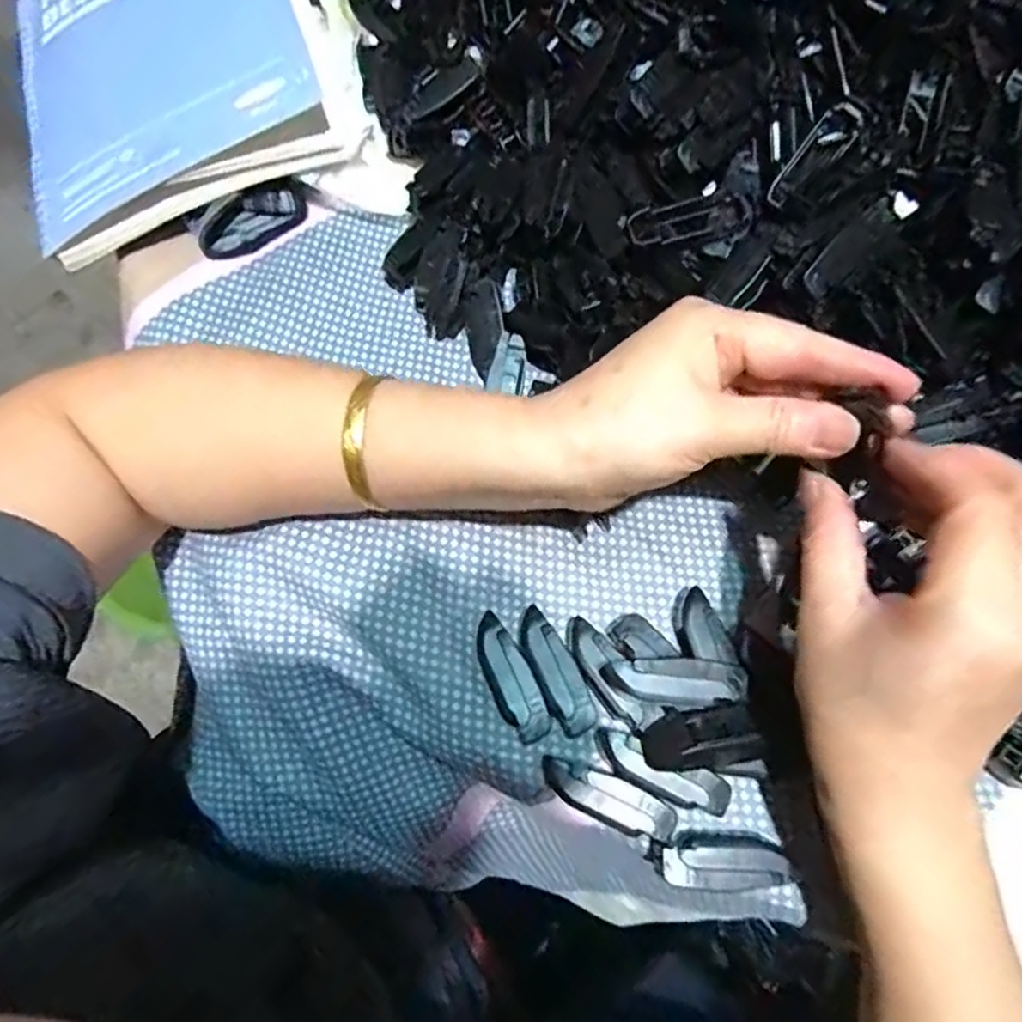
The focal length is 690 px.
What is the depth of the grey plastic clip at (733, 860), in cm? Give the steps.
Edges: (658, 864), (789, 864)
True span ≈ 5.1 cm
Apparent span = 789 − 658 = 131 px
Distance from the camera = focal length × true span / apparent span = 690 × 5.1 / 131 = 26.9 cm
